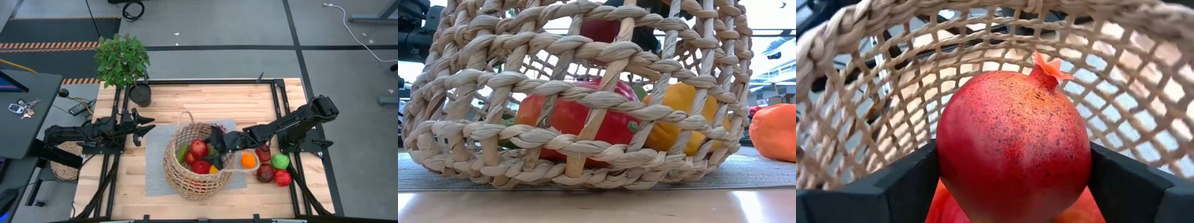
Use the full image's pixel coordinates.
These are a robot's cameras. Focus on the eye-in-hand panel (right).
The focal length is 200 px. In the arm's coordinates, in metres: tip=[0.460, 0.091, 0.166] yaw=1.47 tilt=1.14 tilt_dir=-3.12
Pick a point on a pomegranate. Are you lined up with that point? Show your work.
Pomegranate: pixel (1013, 149)
Where the gripper would land, going straight down: (1013, 146)
Offset right in the image ≈ 0.004 m
Offset up in the image ≈ -0.020 m
Image right, in the arm's axes = (cos(yaw), sin(yaw)) = (cos(1.47), sin(1.47)) = (0.101, 0.995)
Image up, in the arm's axes = (-sin(yaw), cos(yaw)) = (-0.995, 0.101)
Move = offset right × image right + offset up × image up = 0.004 × (0.101, 0.995) + (-0.020) × (-0.995, 0.101) = (0.020, 0.002) m
Target = tip + move = (0.460, 0.091) + (0.020, 0.002) = (0.480, 0.093) m
Distance to move = √(0.020² + 0.002²) = 0.02010 m
Lined up (within 0.02 m)? 0.02010 ≥ 0.02, so no
